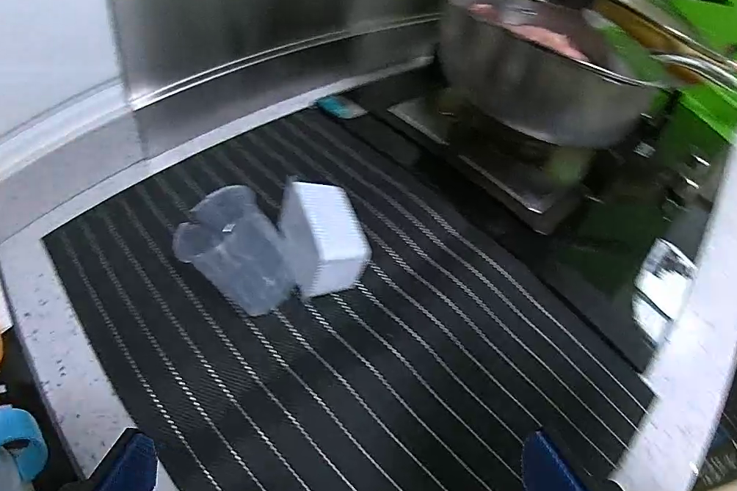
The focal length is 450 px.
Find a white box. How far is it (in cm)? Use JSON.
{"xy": [327, 238], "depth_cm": 28.7}
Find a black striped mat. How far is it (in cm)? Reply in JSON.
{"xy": [335, 401], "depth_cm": 27.7}
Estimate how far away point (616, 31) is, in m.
0.34
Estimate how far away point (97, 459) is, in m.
0.24
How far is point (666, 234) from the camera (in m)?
0.40
